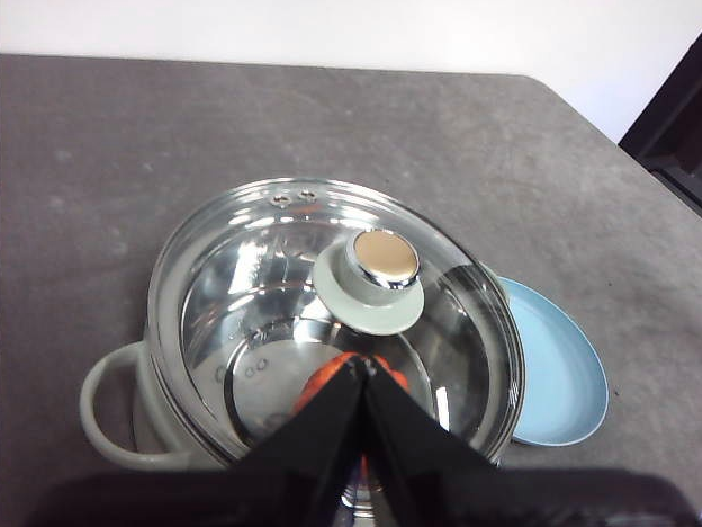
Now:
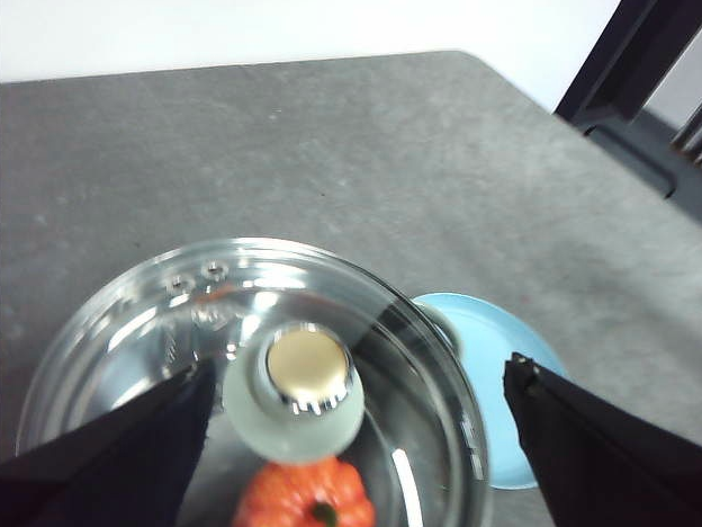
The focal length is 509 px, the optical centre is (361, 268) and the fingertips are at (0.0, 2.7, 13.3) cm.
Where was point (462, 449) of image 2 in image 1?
[503, 369]
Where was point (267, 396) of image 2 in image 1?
[351, 274]
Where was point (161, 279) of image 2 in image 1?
[266, 193]
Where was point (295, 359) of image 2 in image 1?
[376, 250]
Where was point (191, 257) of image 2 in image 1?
[290, 183]
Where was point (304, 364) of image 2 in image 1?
[382, 256]
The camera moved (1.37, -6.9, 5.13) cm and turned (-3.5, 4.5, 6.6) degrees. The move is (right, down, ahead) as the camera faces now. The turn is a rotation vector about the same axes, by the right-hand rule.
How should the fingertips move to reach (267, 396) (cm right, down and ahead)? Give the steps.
In image 1: (351, 274)
Lens distortion: small
Without the rotation = (351, 274) rotated by (3.5, -4.5, -6.6) degrees = (310, 246)
Parallax in y = 246 - 396 = -150 px
Pixels from centre = 246 - 268 = -22 px
Depth = (focal length · move down - pixels from centre · move ahead) / parallax = (509 · (-6.9) - (-22) · 5.13) / (-150) = (-3512.1 - (-112.86)) / (-150) = -3399.24 / (-150) = 22.7 cm
Right of the camera = (x - centre x) · depth / focal length = (267 - 361) · 22.7 / 509 = -4.2 cm
Down from the camera = (y - centre y) · depth / focal length = (396 - 268) · 22.7 / 509 = 5.7 cm
Offset = (right, down, depth) - fingertips = (-4.2, 5.7, 22.7) - (0.0, 2.7, 13.3) = (-4.2, 3.0, 9.4) cm
Is that point where the fingertips would close? no
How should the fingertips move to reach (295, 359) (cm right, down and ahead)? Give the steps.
In image 1: (376, 250)
Lens distortion: small
Without the rotation = (376, 250) rotated by (3.5, -4.5, -6.6) degrees = (332, 219)
Parallax in y = 219 - 359 = -140 px
Pixels from centre = 219 - 268 = -49 px
Depth = (focal length · move down - pixels from centre · move ahead) / parallax = (509 · (-6.9) - (-49) · 5.13) / (-140) = (-3512.1 - (-251.37)) / (-140) = -3260.73 / (-140) = 23.3 cm
Right of the camera = (x - centre x) · depth / focal length = (295 - 361) · 23.3 / 509 = -3.0 cm
Down from the camera = (y - centre y) · depth / focal length = (359 - 268) · 23.3 / 509 = 4.2 cm
Offset = (right, down, depth) - fingertips = (-3.0, 4.2, 23.3) - (0.0, 2.7, 13.3) = (-3.0, 1.5, 10.0) cm
Is that point where the fingertips would close? no
